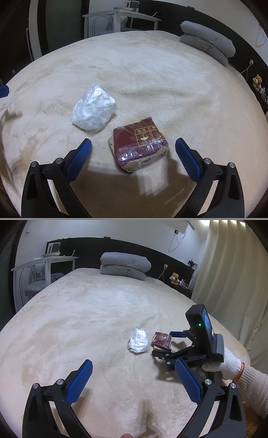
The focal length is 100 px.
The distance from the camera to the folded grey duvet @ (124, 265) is 44.4 inches.
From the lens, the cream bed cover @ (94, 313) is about 12.7 inches away.
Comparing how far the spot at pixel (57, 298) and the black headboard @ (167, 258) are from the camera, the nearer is the spot at pixel (57, 298).
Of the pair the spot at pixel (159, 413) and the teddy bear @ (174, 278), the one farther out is the teddy bear @ (174, 278).
